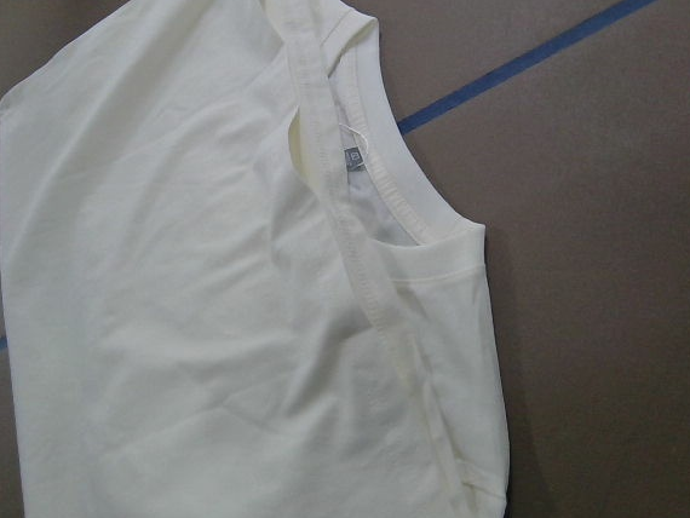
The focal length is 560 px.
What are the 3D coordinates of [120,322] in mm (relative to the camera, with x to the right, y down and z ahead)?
(-158, 45, 394)

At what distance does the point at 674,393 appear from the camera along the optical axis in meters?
0.25

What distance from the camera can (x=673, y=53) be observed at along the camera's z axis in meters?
0.29

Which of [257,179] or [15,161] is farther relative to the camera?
[15,161]

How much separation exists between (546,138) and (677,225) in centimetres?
8.0

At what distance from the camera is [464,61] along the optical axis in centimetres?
34.1

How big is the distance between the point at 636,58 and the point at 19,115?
0.50 m

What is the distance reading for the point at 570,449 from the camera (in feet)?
0.87

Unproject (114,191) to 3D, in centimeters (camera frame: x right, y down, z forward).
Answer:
(-17.9, -5.2, 43.3)

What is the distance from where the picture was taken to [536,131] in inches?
12.23

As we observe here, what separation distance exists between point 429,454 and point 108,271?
26.7cm

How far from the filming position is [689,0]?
0.968 ft

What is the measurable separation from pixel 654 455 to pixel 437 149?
19.2 centimetres

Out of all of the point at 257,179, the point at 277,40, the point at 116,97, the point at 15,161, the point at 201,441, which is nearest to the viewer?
the point at 201,441

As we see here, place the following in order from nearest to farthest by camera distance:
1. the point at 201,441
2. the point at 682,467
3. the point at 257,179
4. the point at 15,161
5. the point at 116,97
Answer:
1. the point at 682,467
2. the point at 201,441
3. the point at 257,179
4. the point at 116,97
5. the point at 15,161

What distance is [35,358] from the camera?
0.42 metres

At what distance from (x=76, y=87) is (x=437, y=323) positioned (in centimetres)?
38.7

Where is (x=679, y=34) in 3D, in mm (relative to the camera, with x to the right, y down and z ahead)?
(176, -118, 293)

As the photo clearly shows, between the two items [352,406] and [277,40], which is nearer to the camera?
[352,406]

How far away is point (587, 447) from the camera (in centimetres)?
26.3

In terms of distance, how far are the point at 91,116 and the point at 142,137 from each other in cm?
6.7

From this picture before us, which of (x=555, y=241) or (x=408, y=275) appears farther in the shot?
(x=408, y=275)

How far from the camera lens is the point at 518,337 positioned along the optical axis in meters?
0.29
